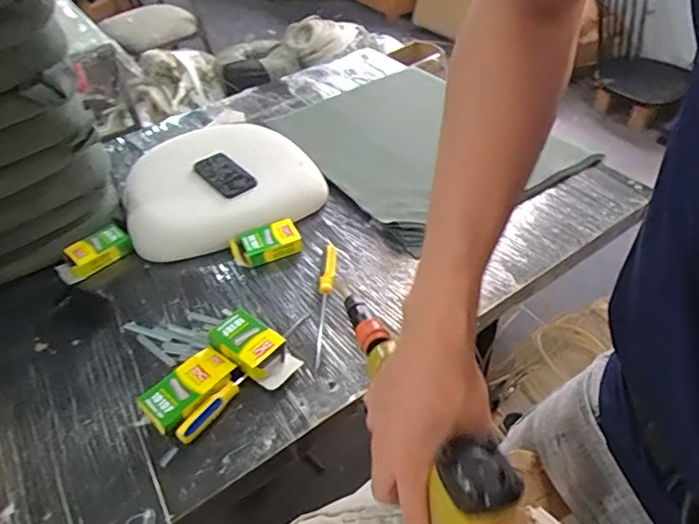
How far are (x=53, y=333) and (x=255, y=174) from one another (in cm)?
50.9

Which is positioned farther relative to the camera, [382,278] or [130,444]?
[382,278]

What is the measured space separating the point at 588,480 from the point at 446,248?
255 mm

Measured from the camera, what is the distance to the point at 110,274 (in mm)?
1128

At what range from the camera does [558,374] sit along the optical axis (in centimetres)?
140.6

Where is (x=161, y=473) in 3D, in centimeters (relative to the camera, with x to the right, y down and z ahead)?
(-27.2, 30.7, 77.9)

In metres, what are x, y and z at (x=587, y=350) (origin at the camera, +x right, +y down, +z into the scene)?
(0.654, 0.242, 1.478)

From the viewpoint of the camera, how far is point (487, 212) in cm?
34.5

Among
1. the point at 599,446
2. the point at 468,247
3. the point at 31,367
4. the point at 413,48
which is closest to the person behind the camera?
the point at 468,247

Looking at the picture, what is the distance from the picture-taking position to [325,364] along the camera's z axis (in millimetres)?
905

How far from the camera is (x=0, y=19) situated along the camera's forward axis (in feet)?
2.569

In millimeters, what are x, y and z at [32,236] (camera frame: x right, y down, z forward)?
(-645, -52, 1094)

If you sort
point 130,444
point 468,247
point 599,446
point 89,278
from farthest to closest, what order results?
1. point 89,278
2. point 130,444
3. point 599,446
4. point 468,247

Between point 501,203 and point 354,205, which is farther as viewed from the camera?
point 354,205

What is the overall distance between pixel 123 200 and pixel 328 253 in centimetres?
51.8

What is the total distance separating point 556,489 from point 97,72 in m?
2.714

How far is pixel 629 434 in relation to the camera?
0.390m

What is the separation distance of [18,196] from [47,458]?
501mm

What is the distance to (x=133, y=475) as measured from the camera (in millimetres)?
792

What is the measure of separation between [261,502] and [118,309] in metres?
0.710

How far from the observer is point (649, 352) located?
1.092 feet

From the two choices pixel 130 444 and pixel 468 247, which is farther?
pixel 130 444

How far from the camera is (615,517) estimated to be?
426 mm
